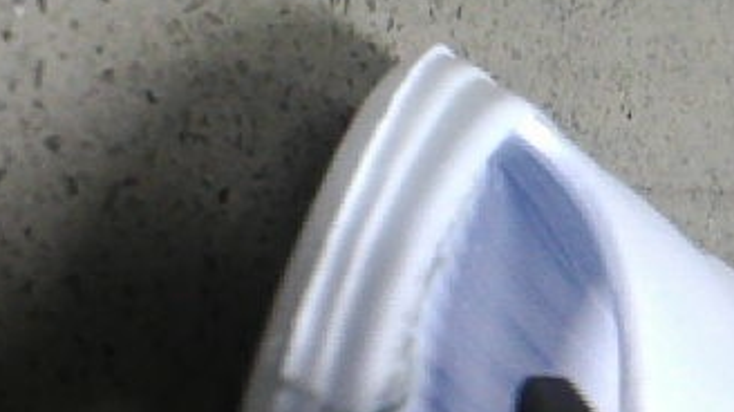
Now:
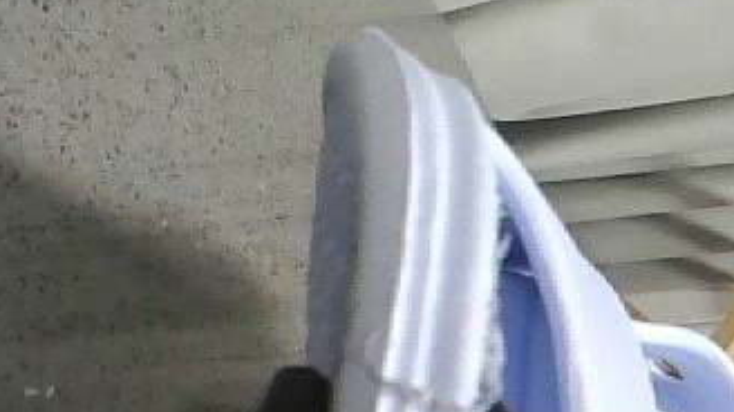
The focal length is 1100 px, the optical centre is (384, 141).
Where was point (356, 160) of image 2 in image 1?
moved
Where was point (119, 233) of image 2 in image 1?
hidden
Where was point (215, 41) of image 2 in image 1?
out of view
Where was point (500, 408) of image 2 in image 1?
on the gripper
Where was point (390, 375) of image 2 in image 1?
moved
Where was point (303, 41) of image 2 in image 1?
out of view
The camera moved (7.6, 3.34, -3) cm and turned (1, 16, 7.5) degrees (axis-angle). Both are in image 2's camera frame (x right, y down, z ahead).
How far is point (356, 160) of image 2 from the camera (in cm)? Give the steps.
In image 1: it moved, so can't triangulate
Estimated depth ~ 11.2 cm
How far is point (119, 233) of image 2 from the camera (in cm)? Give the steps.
In image 1: hidden, so can't triangulate
Estimated depth ~ 33.9 cm
